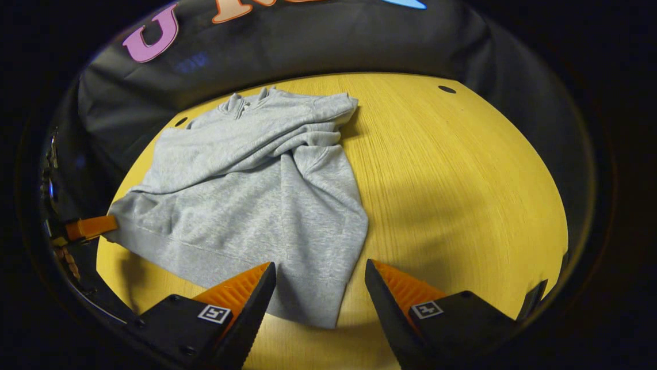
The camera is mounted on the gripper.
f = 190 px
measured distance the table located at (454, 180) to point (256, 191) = 248mm
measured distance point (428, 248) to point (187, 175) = 331mm
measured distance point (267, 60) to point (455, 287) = 637mm
